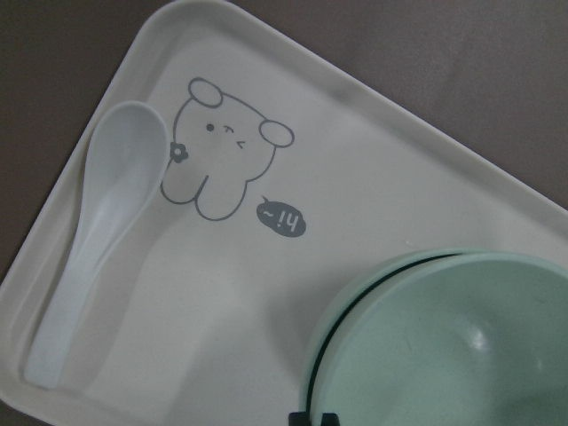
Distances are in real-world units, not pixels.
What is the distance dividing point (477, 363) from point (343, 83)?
0.154m

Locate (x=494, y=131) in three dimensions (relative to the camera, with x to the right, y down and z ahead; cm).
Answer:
(12.0, -4.8, 23.6)

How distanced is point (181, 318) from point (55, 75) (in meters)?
0.137

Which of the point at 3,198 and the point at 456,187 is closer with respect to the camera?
the point at 3,198

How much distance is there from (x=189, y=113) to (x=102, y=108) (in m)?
0.041

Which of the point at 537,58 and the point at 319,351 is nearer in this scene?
the point at 319,351

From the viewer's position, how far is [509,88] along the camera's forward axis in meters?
0.236

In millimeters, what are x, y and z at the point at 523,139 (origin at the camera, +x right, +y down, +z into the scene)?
(138, -44, 239)

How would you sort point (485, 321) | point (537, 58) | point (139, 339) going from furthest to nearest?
point (537, 58), point (139, 339), point (485, 321)

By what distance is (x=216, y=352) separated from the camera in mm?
221

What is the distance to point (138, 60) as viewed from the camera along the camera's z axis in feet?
0.651

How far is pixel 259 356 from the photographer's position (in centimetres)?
22.5

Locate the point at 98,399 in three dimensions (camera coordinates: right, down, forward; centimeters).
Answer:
(-9.6, 9.6, 21.4)

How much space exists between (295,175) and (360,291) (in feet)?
0.227

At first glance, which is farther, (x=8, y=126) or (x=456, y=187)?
(x=456, y=187)

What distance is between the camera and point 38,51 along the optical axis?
0.657 ft

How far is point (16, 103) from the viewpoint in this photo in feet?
0.658

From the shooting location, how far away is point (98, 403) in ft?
0.701

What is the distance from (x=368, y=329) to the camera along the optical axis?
18.5cm

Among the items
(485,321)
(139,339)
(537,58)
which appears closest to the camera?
(485,321)

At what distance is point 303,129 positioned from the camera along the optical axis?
220 mm

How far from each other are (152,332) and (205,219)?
0.065 metres

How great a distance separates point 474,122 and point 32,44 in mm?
235
